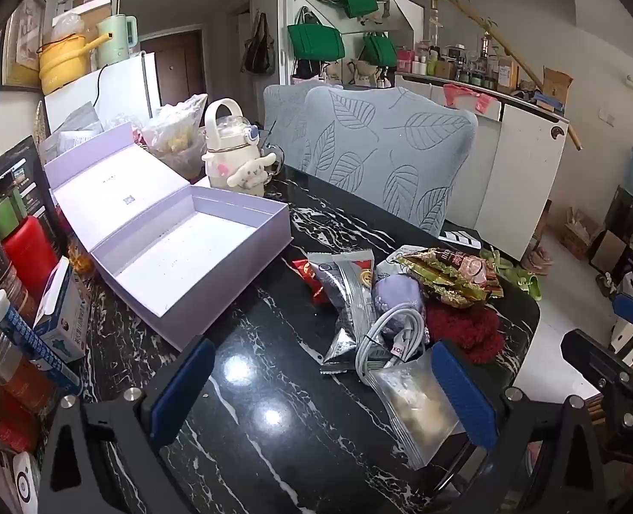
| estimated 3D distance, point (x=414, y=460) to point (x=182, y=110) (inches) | 28.5 |
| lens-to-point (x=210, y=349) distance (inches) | 3.8 |
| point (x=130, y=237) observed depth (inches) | 13.5 |
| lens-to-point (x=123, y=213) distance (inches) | 13.3 |
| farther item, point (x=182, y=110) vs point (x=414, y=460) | point (x=182, y=110) |
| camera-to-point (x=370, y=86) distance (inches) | 84.3 |
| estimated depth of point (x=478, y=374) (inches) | 2.9 |
